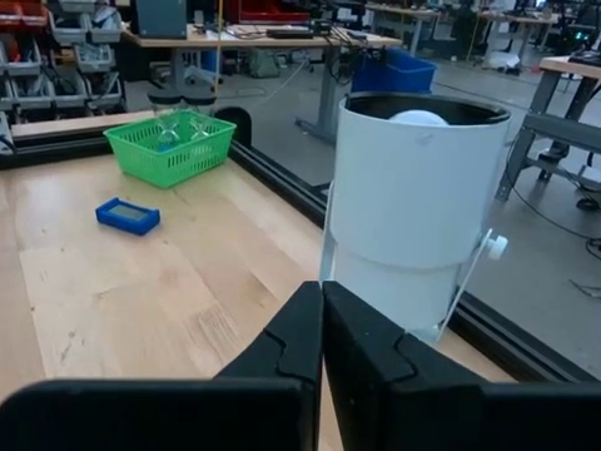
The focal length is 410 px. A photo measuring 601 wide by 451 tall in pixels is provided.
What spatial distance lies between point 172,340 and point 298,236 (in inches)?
7.67

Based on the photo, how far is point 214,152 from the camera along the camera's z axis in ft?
1.89

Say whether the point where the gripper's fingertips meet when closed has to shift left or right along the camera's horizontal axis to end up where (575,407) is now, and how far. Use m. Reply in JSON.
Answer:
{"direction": "right", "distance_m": 0.019}

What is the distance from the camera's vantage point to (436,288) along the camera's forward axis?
0.917 feet

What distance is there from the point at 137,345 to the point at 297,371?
28.9 centimetres

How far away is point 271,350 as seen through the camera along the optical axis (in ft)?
0.22

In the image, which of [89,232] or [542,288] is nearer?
[89,232]

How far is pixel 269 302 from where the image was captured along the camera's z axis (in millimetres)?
368

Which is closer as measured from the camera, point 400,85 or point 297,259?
point 297,259

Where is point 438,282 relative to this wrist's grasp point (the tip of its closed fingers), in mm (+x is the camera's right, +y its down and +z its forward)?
(86, 18, 167)

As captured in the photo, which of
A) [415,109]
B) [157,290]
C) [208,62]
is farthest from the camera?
[208,62]

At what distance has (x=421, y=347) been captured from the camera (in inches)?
2.72

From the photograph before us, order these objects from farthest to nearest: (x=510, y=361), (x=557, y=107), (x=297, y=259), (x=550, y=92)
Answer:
1. (x=557, y=107)
2. (x=550, y=92)
3. (x=297, y=259)
4. (x=510, y=361)

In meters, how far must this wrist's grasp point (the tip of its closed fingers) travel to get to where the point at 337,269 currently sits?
0.21

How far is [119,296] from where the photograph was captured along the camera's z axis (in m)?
0.35

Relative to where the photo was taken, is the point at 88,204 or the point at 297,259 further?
the point at 88,204

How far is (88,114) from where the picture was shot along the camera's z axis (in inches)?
78.68

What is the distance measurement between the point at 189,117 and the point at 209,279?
0.982ft

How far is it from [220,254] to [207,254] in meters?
0.01

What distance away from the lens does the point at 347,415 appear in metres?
0.08

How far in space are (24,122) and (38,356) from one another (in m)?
1.98

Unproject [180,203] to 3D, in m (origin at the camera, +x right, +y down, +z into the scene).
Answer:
(-0.148, -0.027, 0.502)

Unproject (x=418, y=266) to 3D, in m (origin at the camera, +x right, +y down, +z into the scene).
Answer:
(0.074, 0.026, 0.262)

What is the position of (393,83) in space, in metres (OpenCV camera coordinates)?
(0.631, -0.967, 2.833)

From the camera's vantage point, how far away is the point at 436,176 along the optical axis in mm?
232

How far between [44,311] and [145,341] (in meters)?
0.10

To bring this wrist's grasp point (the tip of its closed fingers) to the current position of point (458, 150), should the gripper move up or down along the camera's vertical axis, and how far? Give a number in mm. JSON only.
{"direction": "up", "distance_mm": 60}
